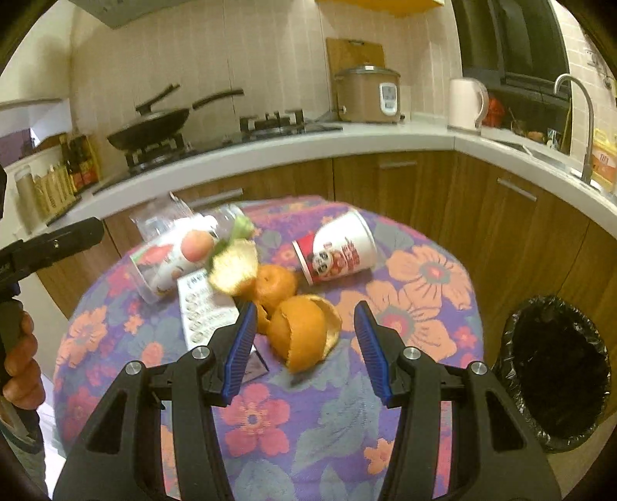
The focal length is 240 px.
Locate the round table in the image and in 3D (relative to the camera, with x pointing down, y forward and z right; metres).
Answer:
(424, 292), at (0.045, 0.231, 0.125)

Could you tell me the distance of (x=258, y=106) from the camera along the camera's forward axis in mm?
893

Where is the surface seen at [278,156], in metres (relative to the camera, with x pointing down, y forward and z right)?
(-0.208, 0.494, -0.065)

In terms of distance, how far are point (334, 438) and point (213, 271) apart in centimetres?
18.2

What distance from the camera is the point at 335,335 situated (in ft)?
0.633

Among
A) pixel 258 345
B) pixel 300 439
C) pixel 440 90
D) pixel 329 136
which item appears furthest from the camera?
pixel 440 90

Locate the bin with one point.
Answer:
(555, 385)

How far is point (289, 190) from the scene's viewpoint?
55.6 centimetres

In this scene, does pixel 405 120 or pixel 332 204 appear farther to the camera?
pixel 405 120

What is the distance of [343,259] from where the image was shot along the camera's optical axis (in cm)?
23.4

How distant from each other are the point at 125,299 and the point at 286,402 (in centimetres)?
28.4

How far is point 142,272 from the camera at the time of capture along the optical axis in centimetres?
22.6

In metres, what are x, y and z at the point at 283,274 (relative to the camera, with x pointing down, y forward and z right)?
(0.025, 0.240, -0.025)

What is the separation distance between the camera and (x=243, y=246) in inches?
9.45

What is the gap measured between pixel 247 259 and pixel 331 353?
0.120 metres

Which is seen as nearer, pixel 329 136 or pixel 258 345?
pixel 258 345

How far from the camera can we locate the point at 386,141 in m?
0.553

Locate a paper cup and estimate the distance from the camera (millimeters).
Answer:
(335, 251), 232 millimeters

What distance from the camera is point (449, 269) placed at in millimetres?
253

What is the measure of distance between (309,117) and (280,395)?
110.6 centimetres
